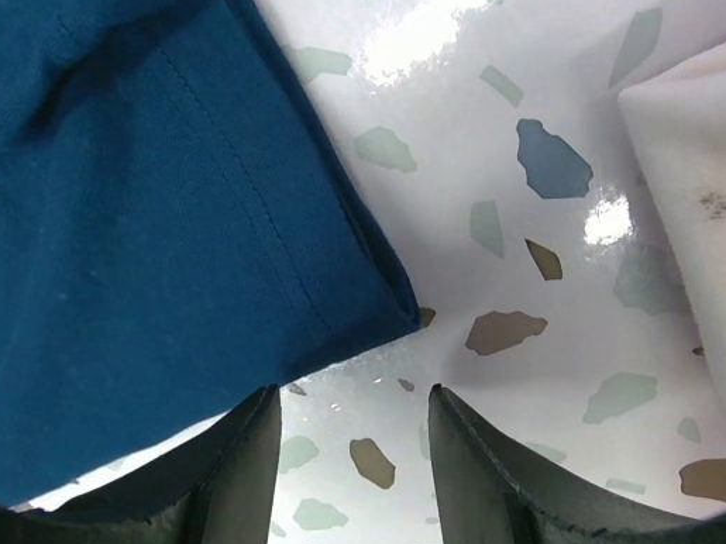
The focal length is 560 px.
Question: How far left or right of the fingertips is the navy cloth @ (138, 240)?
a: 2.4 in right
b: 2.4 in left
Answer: b

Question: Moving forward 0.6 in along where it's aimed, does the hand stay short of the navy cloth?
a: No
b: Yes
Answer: b

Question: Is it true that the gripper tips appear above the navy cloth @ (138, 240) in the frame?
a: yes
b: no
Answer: b

